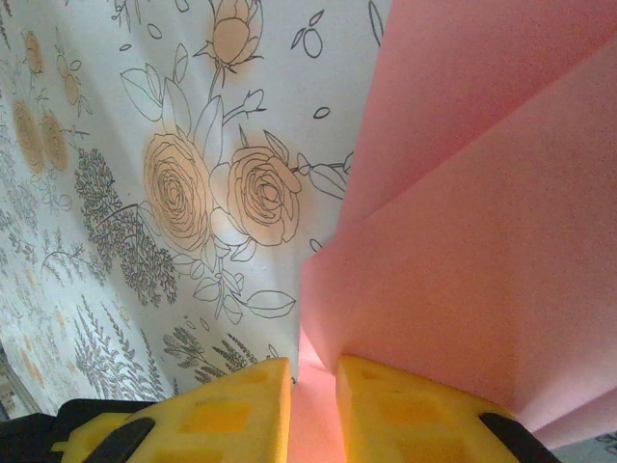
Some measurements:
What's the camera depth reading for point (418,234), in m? 0.070 m.
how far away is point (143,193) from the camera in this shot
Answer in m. 0.137 m.
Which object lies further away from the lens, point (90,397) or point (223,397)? Point (90,397).
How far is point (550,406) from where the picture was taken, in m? 0.063 m.
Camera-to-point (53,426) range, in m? 0.124 m.
